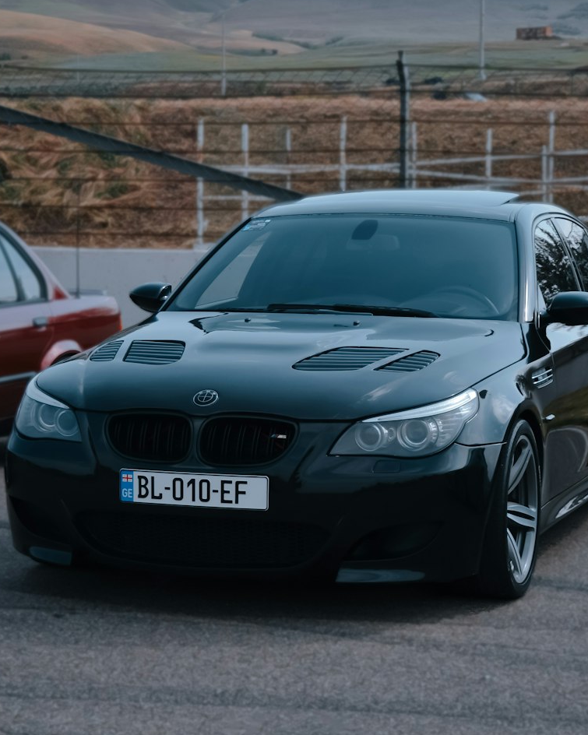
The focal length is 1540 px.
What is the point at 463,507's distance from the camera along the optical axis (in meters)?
5.20

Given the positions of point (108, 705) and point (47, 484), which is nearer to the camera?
point (108, 705)

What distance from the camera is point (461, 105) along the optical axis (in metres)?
42.6

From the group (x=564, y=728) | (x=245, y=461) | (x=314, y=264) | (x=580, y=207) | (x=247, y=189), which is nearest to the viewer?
(x=564, y=728)

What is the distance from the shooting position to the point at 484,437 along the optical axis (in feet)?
17.4

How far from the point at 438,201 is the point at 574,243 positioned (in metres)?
0.85

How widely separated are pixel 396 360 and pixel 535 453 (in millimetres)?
728

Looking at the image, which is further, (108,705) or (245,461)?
(245,461)

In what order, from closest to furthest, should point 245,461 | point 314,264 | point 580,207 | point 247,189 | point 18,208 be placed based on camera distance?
point 245,461 → point 314,264 → point 247,189 → point 18,208 → point 580,207

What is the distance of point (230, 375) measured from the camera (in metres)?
5.36

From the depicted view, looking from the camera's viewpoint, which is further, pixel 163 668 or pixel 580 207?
pixel 580 207

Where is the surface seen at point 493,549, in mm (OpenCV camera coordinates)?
(695, 634, 5357)

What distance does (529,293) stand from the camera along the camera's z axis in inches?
249

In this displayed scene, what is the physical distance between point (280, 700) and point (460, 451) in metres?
1.24

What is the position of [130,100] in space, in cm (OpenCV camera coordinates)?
(-393, -643, 3690)

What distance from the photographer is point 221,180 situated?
14998mm

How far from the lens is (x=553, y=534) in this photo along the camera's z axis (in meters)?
7.05

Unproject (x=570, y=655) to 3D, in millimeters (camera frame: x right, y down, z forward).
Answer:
(877, 913, 4878)

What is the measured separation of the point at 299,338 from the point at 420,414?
0.74 m

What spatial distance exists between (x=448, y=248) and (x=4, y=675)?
2861 millimetres

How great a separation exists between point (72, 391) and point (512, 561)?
1.70 meters

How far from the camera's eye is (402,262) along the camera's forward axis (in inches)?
255

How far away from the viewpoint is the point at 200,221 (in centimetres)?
2146
